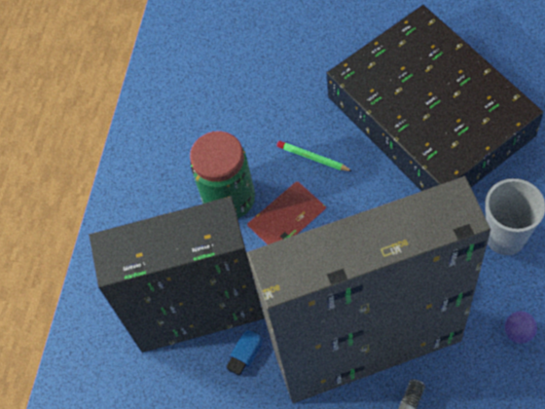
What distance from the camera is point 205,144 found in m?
1.106

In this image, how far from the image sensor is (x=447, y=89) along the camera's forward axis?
117.7 centimetres

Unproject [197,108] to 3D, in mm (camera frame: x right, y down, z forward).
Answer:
(-99, -126, 1267)

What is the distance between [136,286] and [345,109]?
1.327ft

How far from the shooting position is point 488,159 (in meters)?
1.141

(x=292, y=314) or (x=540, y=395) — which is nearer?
(x=292, y=314)

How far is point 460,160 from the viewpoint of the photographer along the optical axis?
1130 mm

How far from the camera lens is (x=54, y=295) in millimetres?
2150

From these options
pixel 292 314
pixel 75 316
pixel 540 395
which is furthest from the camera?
pixel 75 316

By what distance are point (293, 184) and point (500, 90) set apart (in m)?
0.281

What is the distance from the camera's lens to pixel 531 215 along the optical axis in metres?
1.102

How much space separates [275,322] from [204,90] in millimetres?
512

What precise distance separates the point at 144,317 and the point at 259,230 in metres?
0.207

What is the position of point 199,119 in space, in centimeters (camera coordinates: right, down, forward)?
(-9.6, -11.1, 125.9)

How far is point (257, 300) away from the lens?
1.070 meters

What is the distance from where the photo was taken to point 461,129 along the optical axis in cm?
114.9

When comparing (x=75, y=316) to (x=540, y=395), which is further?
(x=75, y=316)

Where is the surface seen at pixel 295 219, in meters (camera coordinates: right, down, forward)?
(0.028, 0.019, 1.180)

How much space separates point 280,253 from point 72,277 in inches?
16.67

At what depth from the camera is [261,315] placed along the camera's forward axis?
111.1 centimetres

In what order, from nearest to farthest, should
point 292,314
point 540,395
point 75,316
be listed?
point 292,314 < point 540,395 < point 75,316

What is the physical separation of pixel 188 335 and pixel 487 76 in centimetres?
48.1
